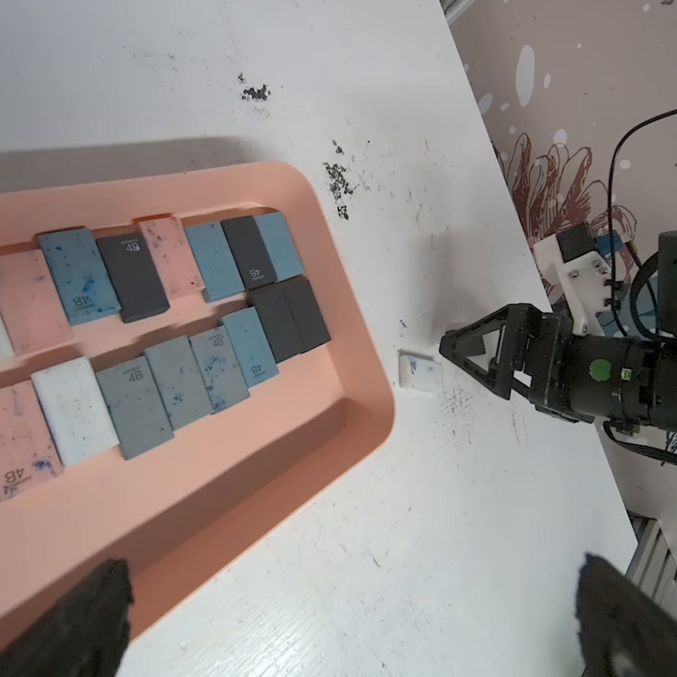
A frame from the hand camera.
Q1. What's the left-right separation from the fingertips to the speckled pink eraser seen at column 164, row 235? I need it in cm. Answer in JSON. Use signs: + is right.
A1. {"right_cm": -10.9}

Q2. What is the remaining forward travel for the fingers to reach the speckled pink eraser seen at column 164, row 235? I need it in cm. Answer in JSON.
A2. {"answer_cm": 20.0}

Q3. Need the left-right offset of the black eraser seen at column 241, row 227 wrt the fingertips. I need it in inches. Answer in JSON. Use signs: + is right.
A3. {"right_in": -2.8}

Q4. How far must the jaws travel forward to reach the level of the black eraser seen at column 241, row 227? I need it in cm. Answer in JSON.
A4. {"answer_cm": 23.4}

